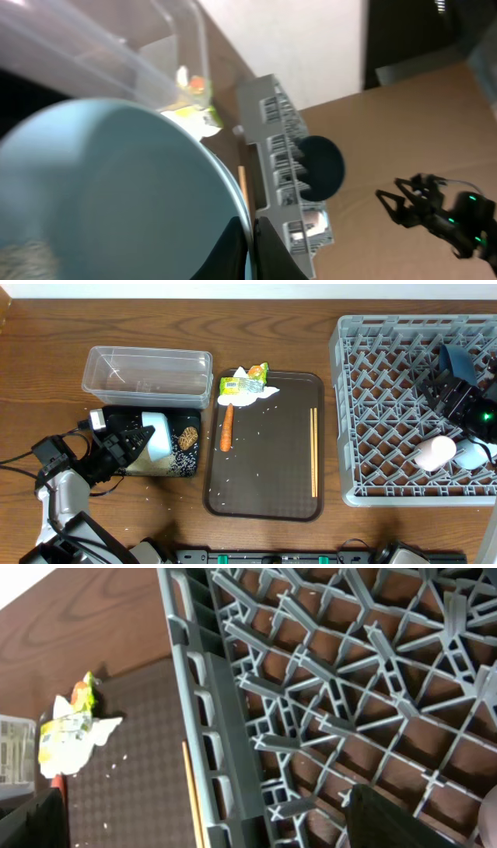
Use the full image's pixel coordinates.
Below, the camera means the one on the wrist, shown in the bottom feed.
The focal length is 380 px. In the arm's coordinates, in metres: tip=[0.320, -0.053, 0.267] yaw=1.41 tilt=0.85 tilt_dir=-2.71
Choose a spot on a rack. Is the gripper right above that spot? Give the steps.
Rack: at (309, 705)
Where the gripper would land: (383, 787)
Offset right in the picture ≈ -0.055 m
Offset up in the picture ≈ 0.072 m
Picture right, in the arm's axes = (cos(yaw), sin(yaw)) = (cos(1.41), sin(1.41)) = (0.160, 0.987)
Picture up, in the arm's axes = (-sin(yaw), cos(yaw)) = (-0.987, 0.160)
Move = offset right * picture right + offset up * picture up = -0.055 * (0.160, 0.987) + 0.072 * (-0.987, 0.160) = (-0.080, -0.043) m
New position = tip + move = (0.320, -0.053) + (-0.080, -0.043) = (0.240, -0.096) m
Length of the move = sqrt((-0.080)^2 + (-0.043)^2) = 0.091 m
Lined up (within 0.02 m)? 0.091 >= 0.02, so no
